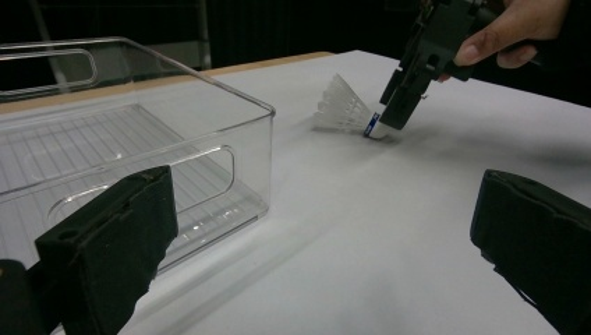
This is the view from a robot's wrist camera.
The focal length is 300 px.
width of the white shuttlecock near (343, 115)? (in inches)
2.2 in
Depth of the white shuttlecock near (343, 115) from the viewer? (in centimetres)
33.1 cm
